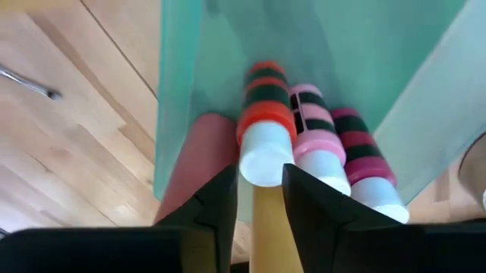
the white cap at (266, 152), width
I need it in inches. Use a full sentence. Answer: Side to side, the width of the white cap at (266, 152) is about 0.9 inches.
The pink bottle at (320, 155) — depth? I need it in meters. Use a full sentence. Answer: The pink bottle at (320, 155) sits 0.140 meters from the camera.
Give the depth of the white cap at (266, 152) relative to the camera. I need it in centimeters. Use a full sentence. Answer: The distance between the lens and the white cap at (266, 152) is 10.8 centimeters.
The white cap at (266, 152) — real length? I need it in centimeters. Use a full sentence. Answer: The actual length of the white cap at (266, 152) is close to 3.3 centimeters.
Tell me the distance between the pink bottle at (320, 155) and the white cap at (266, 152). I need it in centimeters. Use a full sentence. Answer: The estimated distance from the white cap at (266, 152) to the pink bottle at (320, 155) is 4.7 centimeters.
